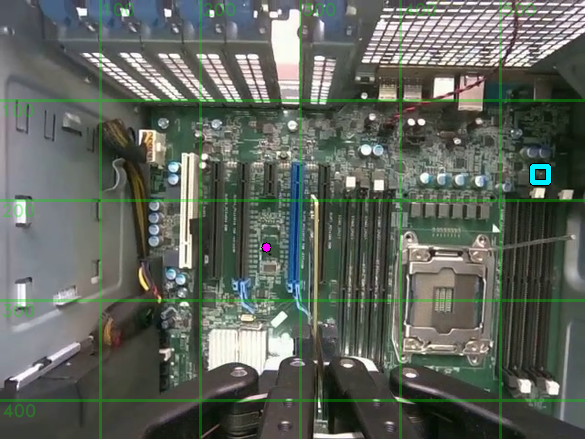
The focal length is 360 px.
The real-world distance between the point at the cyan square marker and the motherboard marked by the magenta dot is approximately 22.1 cm.
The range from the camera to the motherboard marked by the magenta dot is 28.4 cm.
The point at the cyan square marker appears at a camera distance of 27.6 cm.
